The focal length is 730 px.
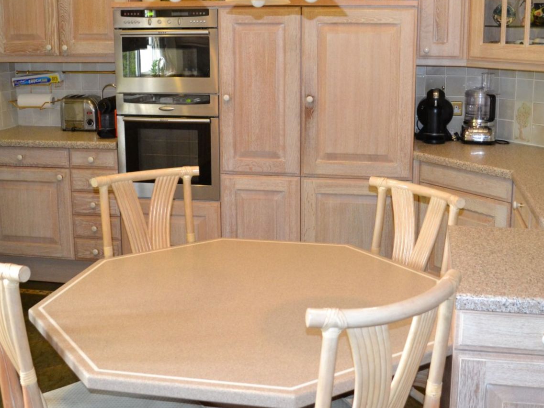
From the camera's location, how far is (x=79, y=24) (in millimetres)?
4226

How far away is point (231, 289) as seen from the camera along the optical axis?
216 centimetres

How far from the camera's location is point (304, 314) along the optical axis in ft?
6.41

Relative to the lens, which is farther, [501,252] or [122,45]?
[122,45]

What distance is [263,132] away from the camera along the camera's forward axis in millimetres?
3875

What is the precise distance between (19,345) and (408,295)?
3.46 feet

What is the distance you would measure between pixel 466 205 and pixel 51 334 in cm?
230

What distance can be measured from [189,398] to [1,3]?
3486 mm

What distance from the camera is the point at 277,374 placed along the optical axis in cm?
161

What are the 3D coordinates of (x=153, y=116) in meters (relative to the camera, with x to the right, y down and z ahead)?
(-0.65, -0.48, 3.98)

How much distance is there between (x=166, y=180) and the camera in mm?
2850

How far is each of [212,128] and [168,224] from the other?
1192 millimetres

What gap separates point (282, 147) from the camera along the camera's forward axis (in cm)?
387

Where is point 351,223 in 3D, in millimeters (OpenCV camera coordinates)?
(426, 105, 3881)

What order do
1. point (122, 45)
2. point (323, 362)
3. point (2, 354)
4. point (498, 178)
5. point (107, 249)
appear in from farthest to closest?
point (122, 45)
point (498, 178)
point (107, 249)
point (2, 354)
point (323, 362)

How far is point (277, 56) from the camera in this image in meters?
3.77

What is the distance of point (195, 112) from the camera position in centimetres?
392

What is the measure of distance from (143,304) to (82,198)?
89.5 inches

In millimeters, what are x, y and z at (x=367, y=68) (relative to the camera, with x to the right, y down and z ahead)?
(489, -697, 3707)

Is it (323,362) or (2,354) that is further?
(2,354)

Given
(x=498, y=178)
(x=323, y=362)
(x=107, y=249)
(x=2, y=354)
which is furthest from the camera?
(x=498, y=178)

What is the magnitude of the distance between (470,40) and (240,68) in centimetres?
122

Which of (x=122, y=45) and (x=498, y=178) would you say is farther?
(x=122, y=45)
